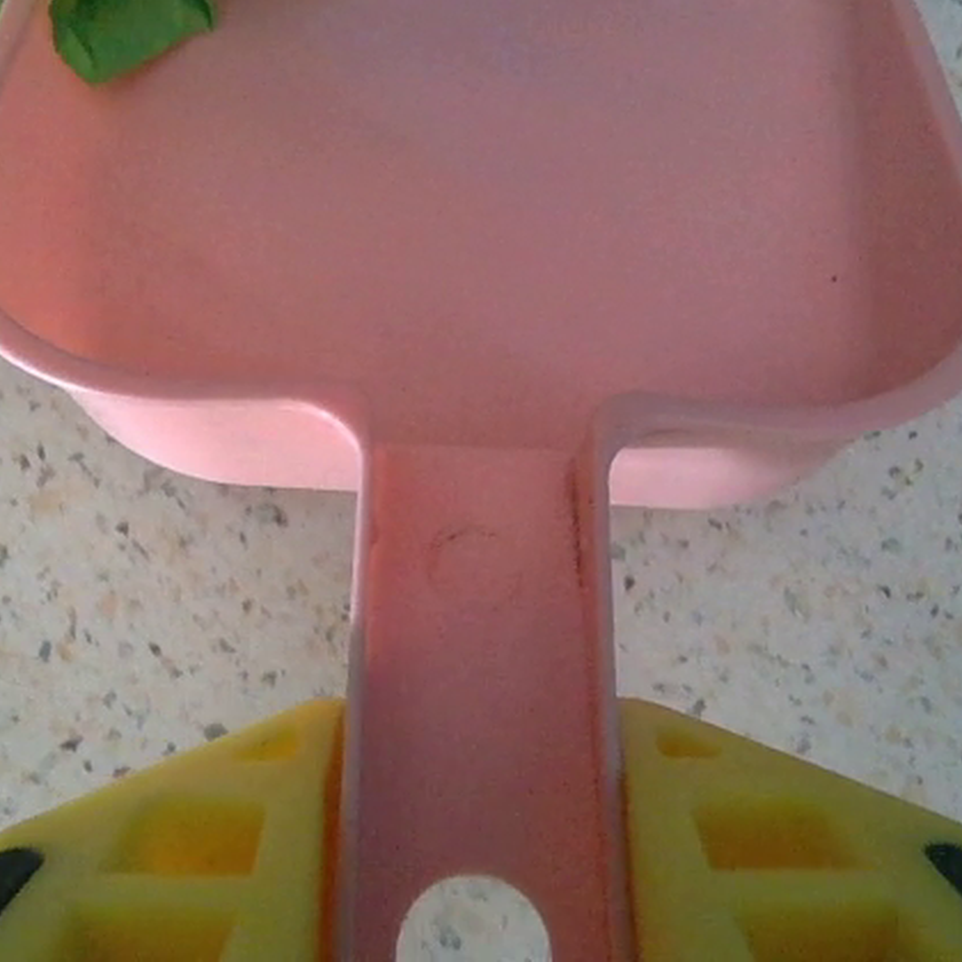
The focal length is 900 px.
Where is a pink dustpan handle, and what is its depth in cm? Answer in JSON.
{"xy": [484, 766], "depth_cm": 8.1}
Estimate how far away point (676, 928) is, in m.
0.062
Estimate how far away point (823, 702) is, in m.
0.156
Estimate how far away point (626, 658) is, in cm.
15.4
